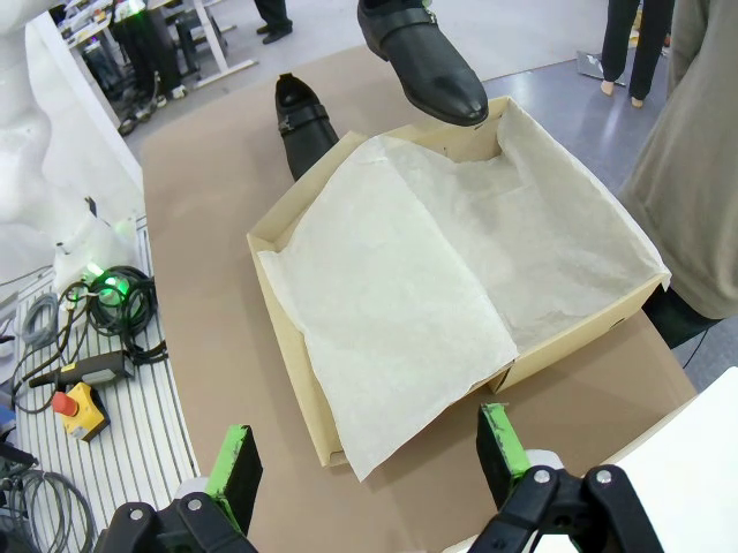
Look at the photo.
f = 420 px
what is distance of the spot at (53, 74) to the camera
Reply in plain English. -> The camera is 149 centimeters from the spot at (53, 74).
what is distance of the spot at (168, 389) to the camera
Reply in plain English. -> The camera is 69 centimeters from the spot at (168, 389).
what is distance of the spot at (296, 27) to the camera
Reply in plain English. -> The camera is 279 centimeters from the spot at (296, 27).
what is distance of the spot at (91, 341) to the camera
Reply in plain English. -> The camera is 76 centimeters from the spot at (91, 341).
